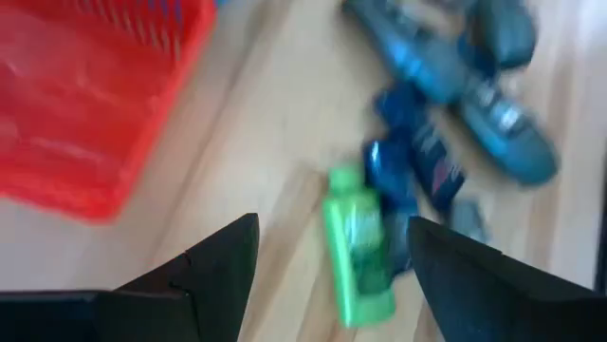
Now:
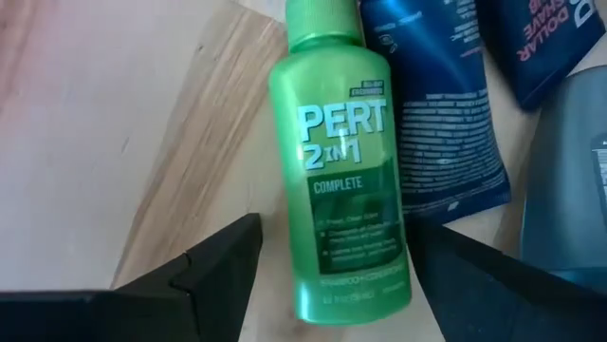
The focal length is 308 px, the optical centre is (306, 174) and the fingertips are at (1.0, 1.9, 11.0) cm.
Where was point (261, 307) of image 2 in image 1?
[312, 319]
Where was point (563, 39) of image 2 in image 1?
[448, 185]
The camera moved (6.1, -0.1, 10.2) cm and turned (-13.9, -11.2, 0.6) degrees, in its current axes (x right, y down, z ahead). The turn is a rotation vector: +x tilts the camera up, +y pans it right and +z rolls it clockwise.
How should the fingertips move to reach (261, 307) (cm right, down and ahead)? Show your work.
Match in image 1: (312, 319)
Lens distortion: small
With the camera's turn undone = (312, 319) rotated by (13.9, 11.2, -0.6) degrees = (372, 237)
Parallax in x = 372 - 261 = 111 px
Pixels from centre = 372 - 306 = 66 px
Depth = (focal length * move right - pixels from centre * move ahead) / parallax = (308 * 6.1 - 66 * 10.2) / 111 = (1878.8 - 673.2) / 111 = 1205.6 / 111 = 10.9 cm
Right of the camera = (x - centre x) * depth / focal length = (261 - 306) * 10.9 / 308 = -1.6 cm
Down from the camera = (y - centre y) * depth / focal length = (307 - 174) * 10.9 / 308 = 4.7 cm
Offset = (right, down, depth) - fingertips = (-1.6, 4.7, 10.9) - (1.0, 1.9, 11.0) = (-2.6, 2.8, -0.1) cm
Is that point where the fingertips would close? no
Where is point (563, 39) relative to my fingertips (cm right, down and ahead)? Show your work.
Match in image 1: (448, 185)
Lens distortion: small
With the camera's turn undone = (448, 185) rotated by (13.9, 11.2, -0.6) degrees = (534, 104)
Parallax in y = 104 - 39 = 65 px
Pixels from centre = 104 - 174 = -70 px
Depth = (focal length * move down - pixels from centre * move ahead) / parallax = (308 * (-0.1) - (-70) * 10.2) / 65 = (-30.8 - (-714)) / 65 = 683.2 / 65 = 10.5 cm
Right of the camera = (x - centre x) * depth / focal length = (563 - 306) * 10.5 / 308 = 8.8 cm
Down from the camera = (y - centre y) * depth / focal length = (39 - 174) * 10.5 / 308 = -4.6 cm
Offset = (right, down, depth) - fingertips = (8.8, -4.6, 10.5) - (1.0, 1.9, 11.0) = (7.8, -6.5, -0.5) cm
Is that point where the fingertips would close? no
